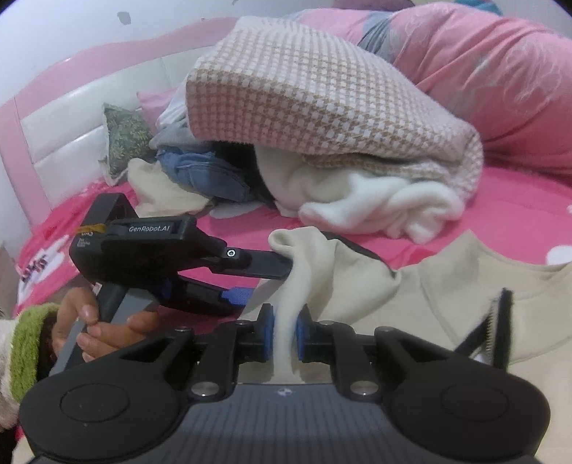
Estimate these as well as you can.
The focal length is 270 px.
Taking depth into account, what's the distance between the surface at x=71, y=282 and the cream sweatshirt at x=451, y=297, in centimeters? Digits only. 47.7
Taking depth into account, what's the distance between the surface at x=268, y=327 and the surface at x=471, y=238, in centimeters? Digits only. 19.5
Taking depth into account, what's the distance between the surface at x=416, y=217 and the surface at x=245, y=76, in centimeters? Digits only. 22.7
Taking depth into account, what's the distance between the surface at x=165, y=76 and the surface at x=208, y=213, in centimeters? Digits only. 80.9
